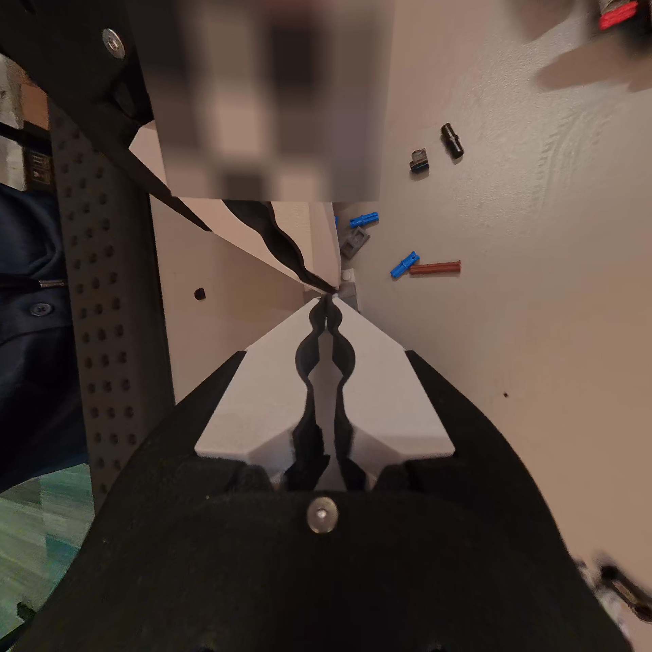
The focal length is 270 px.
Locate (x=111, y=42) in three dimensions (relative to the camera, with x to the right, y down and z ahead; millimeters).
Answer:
(-60, -79, 76)

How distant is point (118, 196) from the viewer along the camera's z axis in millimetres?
217

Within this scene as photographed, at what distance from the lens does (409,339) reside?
0.473ft

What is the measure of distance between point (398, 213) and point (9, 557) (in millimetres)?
3594

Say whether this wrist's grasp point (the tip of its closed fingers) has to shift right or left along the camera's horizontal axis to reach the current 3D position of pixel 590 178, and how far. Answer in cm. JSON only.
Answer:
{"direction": "right", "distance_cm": 10.8}

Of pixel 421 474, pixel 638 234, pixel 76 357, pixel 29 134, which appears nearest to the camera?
pixel 421 474

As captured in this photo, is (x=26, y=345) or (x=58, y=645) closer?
(x=58, y=645)

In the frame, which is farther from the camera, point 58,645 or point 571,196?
point 571,196

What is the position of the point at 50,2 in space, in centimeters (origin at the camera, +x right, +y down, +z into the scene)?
(-7.3, -8.6, 7.2)

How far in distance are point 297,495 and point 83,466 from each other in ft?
7.372

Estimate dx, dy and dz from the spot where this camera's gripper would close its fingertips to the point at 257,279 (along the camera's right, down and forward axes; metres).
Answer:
(-0.046, -0.016, 0.032)

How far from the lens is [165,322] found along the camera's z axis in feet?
0.737

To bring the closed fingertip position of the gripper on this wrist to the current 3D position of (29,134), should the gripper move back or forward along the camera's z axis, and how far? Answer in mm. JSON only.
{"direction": "forward", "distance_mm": 430}

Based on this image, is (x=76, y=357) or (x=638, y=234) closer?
(x=638, y=234)

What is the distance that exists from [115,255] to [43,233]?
123 millimetres

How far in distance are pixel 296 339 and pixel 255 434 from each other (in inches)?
1.57

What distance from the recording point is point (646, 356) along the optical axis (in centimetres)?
10.6

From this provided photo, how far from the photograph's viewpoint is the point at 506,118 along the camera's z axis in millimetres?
124

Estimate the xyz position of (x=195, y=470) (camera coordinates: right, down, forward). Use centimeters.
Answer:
(-2.9, 3.2, 6.0)

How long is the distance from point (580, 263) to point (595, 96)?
67 mm

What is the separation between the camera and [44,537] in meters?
1.836

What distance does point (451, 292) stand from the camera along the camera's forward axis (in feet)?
0.443

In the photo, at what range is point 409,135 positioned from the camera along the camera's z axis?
142 mm

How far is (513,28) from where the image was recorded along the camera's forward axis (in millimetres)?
122

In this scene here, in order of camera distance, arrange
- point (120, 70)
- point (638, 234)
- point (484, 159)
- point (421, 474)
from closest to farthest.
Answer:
point (421, 474) → point (120, 70) → point (638, 234) → point (484, 159)

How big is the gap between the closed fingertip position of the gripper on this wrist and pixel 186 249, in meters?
0.132
